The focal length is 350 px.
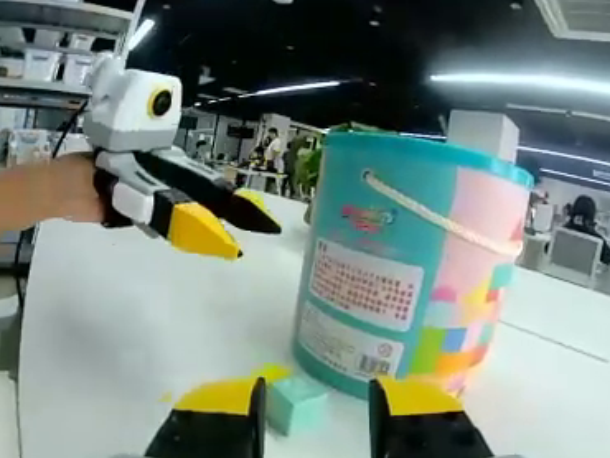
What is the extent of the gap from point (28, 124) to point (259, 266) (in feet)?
17.977

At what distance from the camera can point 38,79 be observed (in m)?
1.621

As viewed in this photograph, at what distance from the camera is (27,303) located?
26.6cm

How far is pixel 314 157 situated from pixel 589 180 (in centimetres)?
647.2

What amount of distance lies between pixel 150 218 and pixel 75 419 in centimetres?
14.7

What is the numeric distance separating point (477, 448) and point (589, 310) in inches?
30.90

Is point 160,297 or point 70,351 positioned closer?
point 70,351

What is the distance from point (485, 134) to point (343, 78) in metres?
2.467

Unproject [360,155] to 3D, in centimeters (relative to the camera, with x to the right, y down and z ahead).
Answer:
(4.0, -5.4, 24.7)

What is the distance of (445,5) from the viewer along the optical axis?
2.494m

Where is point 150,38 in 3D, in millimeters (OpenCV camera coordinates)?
(-2372, -2928, 4355)

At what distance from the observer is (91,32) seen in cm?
204.6

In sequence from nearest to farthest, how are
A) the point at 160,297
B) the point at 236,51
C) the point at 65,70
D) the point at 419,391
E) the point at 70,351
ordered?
the point at 419,391, the point at 70,351, the point at 160,297, the point at 65,70, the point at 236,51

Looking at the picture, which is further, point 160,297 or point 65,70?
point 65,70

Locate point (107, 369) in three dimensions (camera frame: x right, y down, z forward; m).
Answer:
(-0.152, 0.110, 0.220)

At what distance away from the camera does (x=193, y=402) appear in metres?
0.087

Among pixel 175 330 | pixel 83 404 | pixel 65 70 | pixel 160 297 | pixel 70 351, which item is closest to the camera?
pixel 83 404

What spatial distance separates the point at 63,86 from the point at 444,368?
2.378 meters

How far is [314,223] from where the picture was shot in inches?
11.79

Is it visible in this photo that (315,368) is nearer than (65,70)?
Yes

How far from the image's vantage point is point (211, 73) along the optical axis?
5.541 meters

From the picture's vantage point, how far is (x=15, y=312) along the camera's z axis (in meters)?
0.333

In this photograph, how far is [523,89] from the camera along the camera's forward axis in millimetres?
3713
